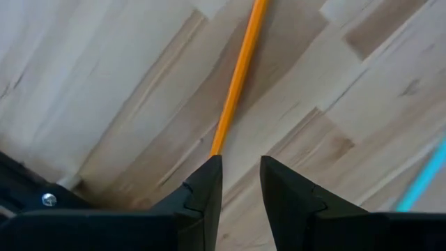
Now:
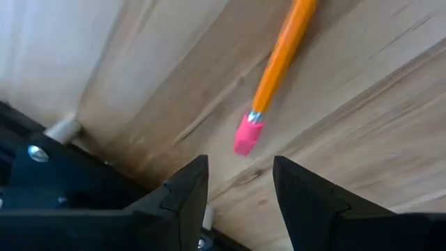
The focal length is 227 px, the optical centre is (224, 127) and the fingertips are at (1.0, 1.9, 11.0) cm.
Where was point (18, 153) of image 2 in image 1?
[29, 202]
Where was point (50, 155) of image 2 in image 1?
[58, 200]
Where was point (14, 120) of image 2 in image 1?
[26, 177]
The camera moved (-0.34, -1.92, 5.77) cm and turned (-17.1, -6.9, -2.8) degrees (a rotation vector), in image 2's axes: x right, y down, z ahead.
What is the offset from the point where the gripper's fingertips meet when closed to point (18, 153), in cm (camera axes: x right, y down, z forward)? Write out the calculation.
Match in image 1: (29, 202)
Lens distortion: small
Without the rotation = (29, 202) rotated by (17.1, 6.9, 2.8) degrees = (78, 121)
Parallax in x = 78 - 18 = 60 px
Pixels from centre = 78 - 224 = -146 px
Depth = (focal length × move right - pixels from centre × move ahead) / parallax = (227 × (-0.34) - (-146) × 5.77) / 60 = (-77.18 - (-842.42)) / 60 = 765.24 / 60 = 12.8 cm
Right of the camera ≈ -11.8 cm
Down from the camera ≈ 1.5 cm
From the fingertips = (right, down, depth) - fingertips = (-11.8, 1.5, 12.8) - (1.0, 1.9, 11.0) = (-12.8, -0.4, 1.8) cm
Between the fingers? no
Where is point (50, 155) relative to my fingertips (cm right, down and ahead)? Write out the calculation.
Match in image 1: (58, 200)
Lens distortion: small
Without the rotation = (58, 200) rotated by (17.1, 6.9, 2.8) degrees = (101, 121)
Parallax in x = 101 - 50 = 51 px
Pixels from centre = 101 - 224 = -123 px
Depth = (focal length × move right - pixels from centre × move ahead) / parallax = (227 × (-0.34) - (-123) × 5.77) / 51 = (-77.18 - (-709.71)) / 51 = 632.53 / 51 = 12.4 cm
Right of the camera ≈ -9.7 cm
Down from the camera ≈ 1.5 cm
From the fingertips = (right, down, depth) - fingertips = (-9.7, 1.5, 12.4) - (1.0, 1.9, 11.0) = (-10.7, -0.4, 1.4) cm
Between the fingers? no
